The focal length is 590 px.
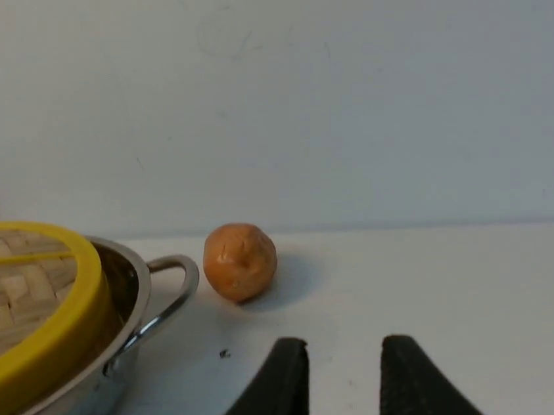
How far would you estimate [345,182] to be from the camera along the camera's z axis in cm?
58.4

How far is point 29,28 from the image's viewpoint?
58.1 cm

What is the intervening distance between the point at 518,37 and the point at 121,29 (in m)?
0.35

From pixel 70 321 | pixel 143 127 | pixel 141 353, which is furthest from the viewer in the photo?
pixel 143 127

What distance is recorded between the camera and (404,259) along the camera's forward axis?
20.70 inches

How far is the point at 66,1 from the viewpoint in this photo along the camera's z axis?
56.2 centimetres

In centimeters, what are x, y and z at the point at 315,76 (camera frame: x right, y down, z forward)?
(3.5, -11.9, 54.4)

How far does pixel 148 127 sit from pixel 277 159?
13.1 centimetres

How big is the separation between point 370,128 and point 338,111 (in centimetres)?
3.4

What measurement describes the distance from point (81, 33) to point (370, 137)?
11.20 inches

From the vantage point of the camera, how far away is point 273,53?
0.54 metres

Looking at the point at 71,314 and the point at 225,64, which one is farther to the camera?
the point at 225,64

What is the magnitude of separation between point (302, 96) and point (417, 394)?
1.593ft

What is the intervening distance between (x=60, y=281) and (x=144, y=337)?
6.7 centimetres

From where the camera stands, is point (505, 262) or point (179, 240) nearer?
point (505, 262)

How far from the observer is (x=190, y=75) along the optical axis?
0.57m

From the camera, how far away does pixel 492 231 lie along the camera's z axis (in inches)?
21.35

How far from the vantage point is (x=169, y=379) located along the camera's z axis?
1.409 ft

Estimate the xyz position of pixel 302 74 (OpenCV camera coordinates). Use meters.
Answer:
(0.024, -0.121, 0.547)

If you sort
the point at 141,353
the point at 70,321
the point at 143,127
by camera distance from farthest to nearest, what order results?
the point at 143,127 → the point at 141,353 → the point at 70,321

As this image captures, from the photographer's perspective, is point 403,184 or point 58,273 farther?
point 403,184

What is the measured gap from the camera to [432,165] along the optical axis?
55.4 centimetres

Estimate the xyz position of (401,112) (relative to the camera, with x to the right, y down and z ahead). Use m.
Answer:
(0.114, -0.087, 0.539)
